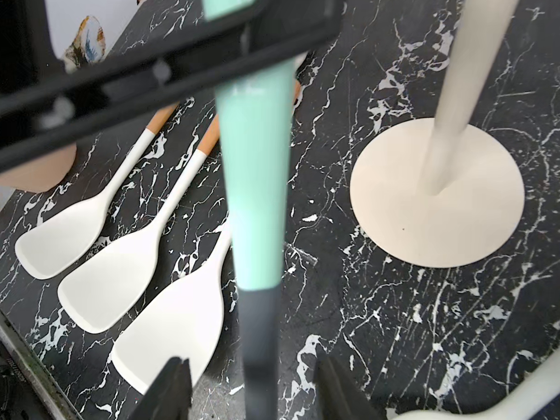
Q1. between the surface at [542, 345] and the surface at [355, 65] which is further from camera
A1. I think the surface at [355, 65].

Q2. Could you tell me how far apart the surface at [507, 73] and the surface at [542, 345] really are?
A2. ~22.6 cm

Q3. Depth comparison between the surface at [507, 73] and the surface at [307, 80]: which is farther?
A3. The surface at [307, 80] is the more distant one.

